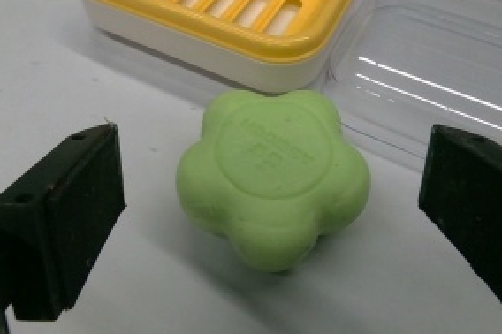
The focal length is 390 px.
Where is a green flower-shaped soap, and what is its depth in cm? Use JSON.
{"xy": [273, 175], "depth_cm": 12.0}
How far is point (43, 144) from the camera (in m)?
0.17
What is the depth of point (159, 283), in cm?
13.5
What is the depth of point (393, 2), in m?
0.22
